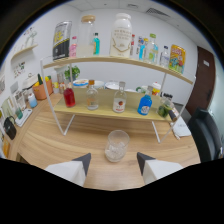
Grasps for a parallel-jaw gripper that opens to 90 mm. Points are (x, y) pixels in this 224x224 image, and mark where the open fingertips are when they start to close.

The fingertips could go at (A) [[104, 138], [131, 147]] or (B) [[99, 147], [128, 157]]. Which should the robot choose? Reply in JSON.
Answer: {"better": "A", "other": "slips"}

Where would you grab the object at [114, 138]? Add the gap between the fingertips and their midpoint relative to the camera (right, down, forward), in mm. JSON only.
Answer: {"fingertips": [[104, 139], [130, 146]], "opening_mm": 83, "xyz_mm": [17, 93, 253]}

